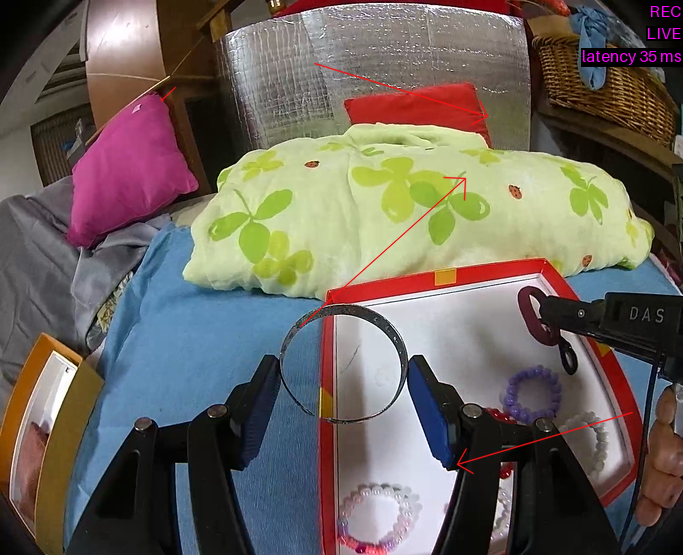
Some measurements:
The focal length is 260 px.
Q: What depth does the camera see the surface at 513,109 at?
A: 55.3 centimetres.
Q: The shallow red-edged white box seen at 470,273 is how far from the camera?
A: 26.1 centimetres.
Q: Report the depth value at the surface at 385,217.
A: 26.6 centimetres.
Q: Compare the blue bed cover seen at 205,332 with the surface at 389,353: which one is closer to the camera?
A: The surface at 389,353.
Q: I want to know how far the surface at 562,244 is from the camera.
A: 23.2 centimetres.
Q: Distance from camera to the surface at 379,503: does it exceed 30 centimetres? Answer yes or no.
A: No.
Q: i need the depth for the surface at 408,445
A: 16.7 centimetres.
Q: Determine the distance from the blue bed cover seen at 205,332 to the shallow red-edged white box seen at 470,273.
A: 32.5 centimetres.
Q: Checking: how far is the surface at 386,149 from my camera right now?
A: 35.2 centimetres.
